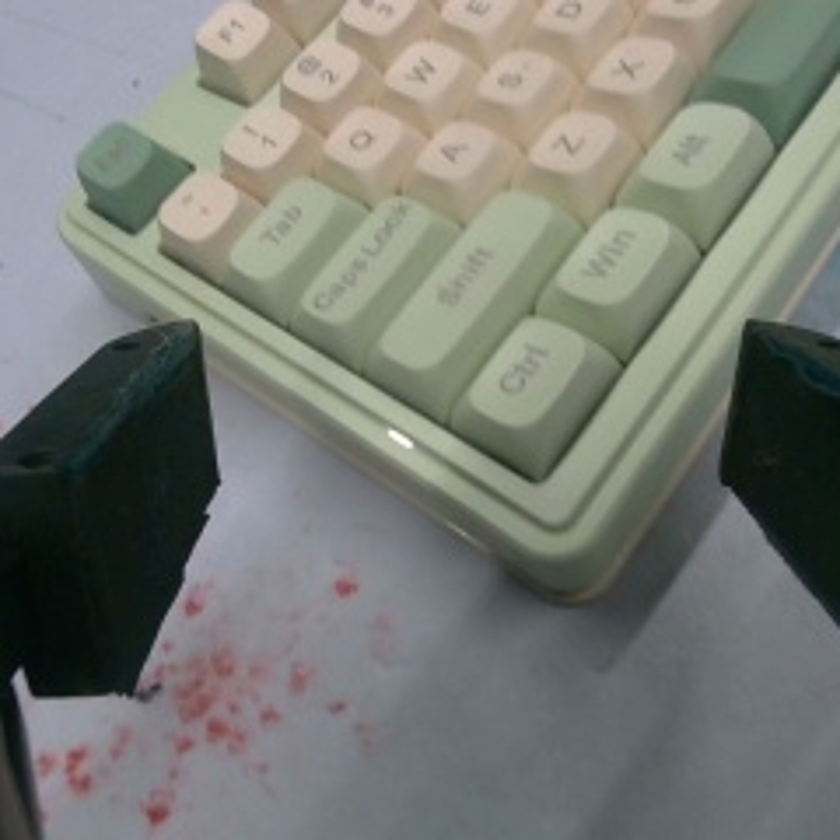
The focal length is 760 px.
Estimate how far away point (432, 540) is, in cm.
13.8
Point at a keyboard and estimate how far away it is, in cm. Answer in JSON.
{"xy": [470, 204], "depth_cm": 13.4}
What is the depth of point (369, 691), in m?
0.130
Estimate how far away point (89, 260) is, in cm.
16.5
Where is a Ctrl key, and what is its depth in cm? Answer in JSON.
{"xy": [537, 393], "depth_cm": 11.2}
